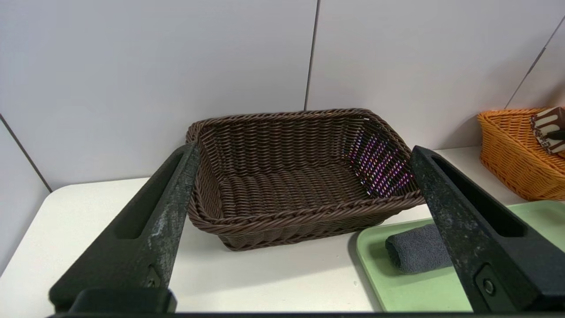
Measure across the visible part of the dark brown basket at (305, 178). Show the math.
Actual size ~ 18.8 cm
Edge pixels: (293, 112), (310, 239)
Apparent size = sqrt((310 - 293)**2 + (239 - 112)**2) = 128 px
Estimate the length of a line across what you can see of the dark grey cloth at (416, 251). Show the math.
Actual size ~ 4.9 cm
Edge pixels: (410, 230), (423, 271)
Apparent size = sqrt((423 - 410)**2 + (271 - 230)**2) = 43 px
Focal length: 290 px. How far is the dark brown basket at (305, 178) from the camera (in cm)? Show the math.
Depth = focal length * actual size / apparent size = 290 * 18.8 / 128 = 42.6 cm
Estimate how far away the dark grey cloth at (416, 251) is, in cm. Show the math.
Depth = focal length * actual size / apparent size = 290 * 4.9 / 43 = 33.0 cm
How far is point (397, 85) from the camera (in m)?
0.46
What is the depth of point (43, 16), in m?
0.30
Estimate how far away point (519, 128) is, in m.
0.56
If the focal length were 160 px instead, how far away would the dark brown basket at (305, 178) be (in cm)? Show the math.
Depth = focal length * actual size / apparent size = 160 * 18.8 / 128 = 23.5 cm
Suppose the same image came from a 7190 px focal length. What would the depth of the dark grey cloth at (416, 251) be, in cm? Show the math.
Depth = focal length * actual size / apparent size = 7190 * 4.9 / 43 = 819.3 cm
